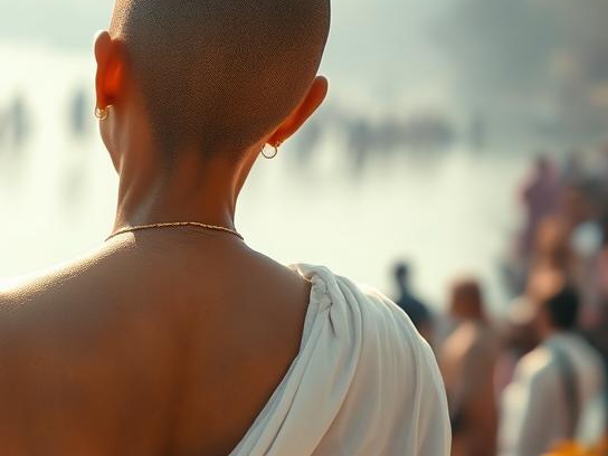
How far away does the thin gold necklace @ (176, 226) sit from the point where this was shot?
61.0 in
